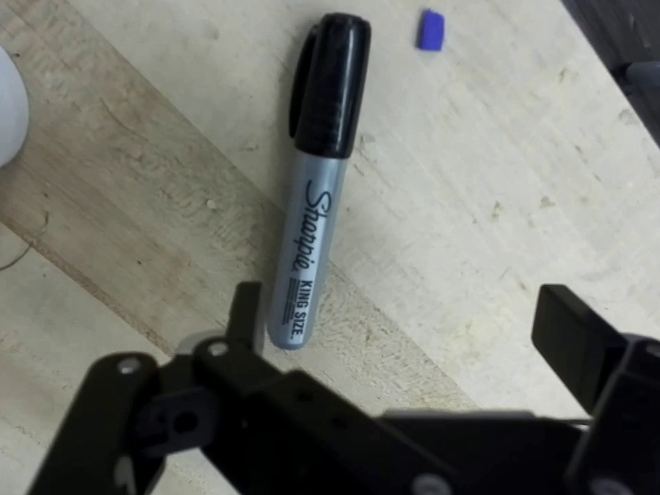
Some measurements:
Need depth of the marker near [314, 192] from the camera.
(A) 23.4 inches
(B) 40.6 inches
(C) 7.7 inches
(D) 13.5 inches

C

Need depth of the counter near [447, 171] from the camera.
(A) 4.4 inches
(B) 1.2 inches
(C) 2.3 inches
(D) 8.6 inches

D

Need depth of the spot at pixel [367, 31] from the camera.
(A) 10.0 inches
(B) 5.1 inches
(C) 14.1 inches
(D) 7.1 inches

D

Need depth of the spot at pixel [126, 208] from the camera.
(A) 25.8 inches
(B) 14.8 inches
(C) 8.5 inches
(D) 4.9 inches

C

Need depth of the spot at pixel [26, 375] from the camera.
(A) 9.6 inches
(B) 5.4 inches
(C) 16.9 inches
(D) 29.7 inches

A

